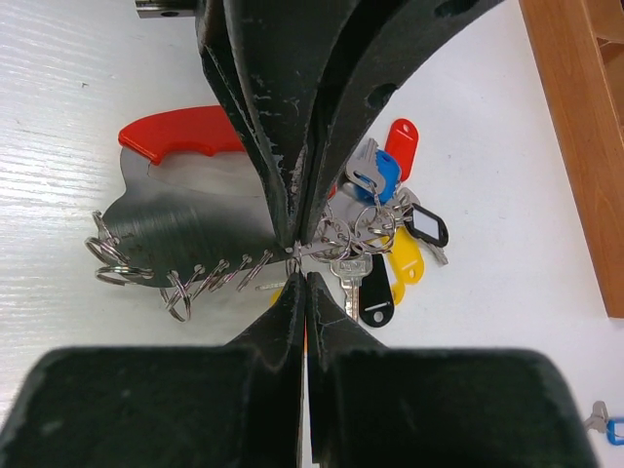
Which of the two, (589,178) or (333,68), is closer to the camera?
(333,68)

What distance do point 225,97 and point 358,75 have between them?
2.63 inches

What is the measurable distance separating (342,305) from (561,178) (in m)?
0.28

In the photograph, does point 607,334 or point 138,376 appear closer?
point 138,376

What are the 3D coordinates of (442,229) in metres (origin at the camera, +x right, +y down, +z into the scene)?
(0.089, -0.004, 0.259)

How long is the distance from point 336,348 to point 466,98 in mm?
288

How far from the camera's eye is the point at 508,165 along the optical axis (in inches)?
12.51

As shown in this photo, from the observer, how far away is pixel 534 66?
36.5 cm

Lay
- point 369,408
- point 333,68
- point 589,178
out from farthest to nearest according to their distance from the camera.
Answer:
point 589,178 → point 333,68 → point 369,408

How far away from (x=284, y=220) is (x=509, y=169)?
258 millimetres

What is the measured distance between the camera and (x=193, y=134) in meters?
0.18

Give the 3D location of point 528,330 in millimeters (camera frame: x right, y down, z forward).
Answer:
(172, 75, 299)

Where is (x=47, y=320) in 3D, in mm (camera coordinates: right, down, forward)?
(-103, 33, 146)

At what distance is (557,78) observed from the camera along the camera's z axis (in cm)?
35.6

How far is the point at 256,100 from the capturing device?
85 millimetres

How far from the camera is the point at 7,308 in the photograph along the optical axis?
0.461ft

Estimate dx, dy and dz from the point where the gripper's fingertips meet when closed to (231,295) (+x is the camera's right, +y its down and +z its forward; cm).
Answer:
(-3.7, 1.2, 3.4)

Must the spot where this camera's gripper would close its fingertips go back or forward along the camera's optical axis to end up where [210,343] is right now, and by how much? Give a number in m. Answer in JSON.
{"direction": "forward", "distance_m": 0.026}

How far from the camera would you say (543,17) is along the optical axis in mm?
355

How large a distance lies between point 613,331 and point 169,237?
42.4cm

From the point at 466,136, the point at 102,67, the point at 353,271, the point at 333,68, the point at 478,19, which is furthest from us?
the point at 478,19

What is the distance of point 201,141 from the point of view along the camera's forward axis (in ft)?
0.59

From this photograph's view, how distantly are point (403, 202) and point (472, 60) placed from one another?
0.532ft

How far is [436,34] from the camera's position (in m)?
0.07

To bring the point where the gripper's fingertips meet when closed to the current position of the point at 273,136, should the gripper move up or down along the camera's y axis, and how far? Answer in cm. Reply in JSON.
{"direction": "up", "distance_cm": 4.2}

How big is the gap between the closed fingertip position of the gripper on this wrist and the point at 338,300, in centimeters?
7.0
